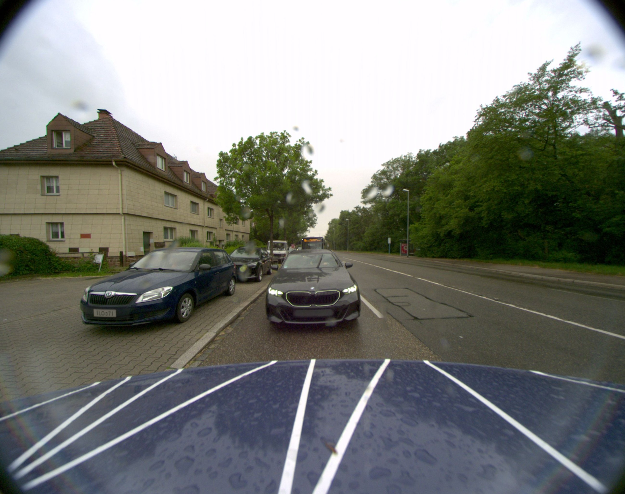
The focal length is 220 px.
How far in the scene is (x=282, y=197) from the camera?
13.5 metres

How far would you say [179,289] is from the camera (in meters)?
4.28

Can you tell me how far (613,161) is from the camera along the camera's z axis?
11.4 m

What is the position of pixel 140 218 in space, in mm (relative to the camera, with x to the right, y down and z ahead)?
(-11027, -1792, 14226)

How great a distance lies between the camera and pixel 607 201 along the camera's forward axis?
13968 mm

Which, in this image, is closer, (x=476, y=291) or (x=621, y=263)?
(x=476, y=291)

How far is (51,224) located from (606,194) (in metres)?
32.4

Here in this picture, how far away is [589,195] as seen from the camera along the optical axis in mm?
14452

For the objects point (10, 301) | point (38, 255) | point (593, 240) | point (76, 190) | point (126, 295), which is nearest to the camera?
point (126, 295)

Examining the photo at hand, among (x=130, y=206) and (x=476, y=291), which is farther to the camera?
(x=130, y=206)

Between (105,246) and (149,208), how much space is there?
338 cm

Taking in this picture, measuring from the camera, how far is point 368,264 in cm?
1851

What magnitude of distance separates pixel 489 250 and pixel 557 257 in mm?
6795

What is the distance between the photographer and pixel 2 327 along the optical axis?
445 centimetres

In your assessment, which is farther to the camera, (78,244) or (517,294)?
(78,244)

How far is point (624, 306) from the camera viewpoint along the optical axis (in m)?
5.79

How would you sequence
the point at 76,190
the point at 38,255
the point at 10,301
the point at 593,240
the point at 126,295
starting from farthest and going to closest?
the point at 593,240, the point at 76,190, the point at 38,255, the point at 10,301, the point at 126,295

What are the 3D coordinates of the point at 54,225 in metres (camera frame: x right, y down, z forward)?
(-15.18, -1.28, 13.09)

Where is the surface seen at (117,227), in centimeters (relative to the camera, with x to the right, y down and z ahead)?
(-1147, -115, 1300)

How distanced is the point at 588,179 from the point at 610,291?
914cm

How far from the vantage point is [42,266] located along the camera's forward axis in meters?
11.1

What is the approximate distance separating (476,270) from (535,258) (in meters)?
7.63

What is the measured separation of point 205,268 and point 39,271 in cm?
1184
